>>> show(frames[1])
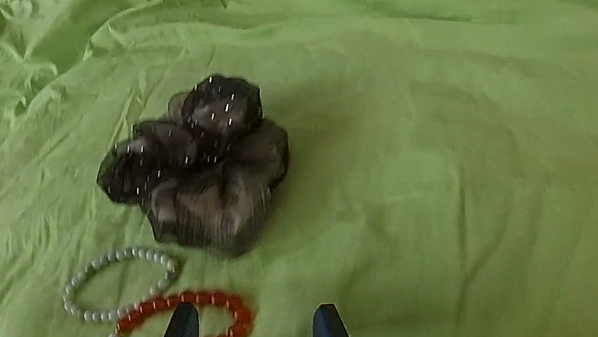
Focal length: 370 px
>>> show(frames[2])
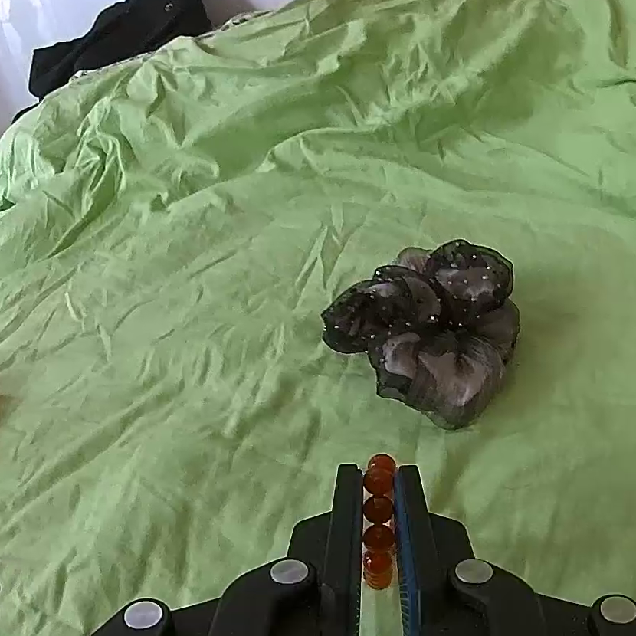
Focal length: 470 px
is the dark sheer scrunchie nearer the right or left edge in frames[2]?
right
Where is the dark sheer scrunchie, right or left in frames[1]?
left
